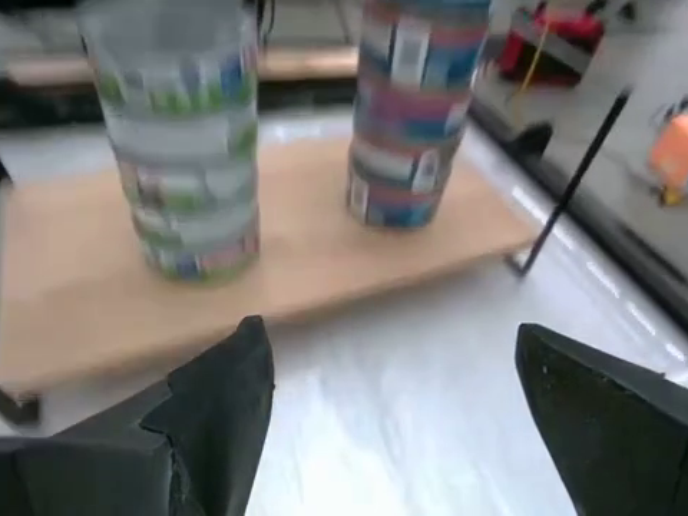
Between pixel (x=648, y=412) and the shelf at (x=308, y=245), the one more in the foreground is pixel (x=648, y=412).
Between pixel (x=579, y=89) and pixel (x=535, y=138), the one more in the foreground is pixel (x=535, y=138).
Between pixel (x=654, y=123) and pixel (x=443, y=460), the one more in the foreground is pixel (x=443, y=460).
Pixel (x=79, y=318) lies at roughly 29.7 cm from the camera.
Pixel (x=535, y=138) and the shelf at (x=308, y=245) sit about 35.7 cm from each other.
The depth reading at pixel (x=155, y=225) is 28.5 cm.
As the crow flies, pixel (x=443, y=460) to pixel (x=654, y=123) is 295.5 cm.
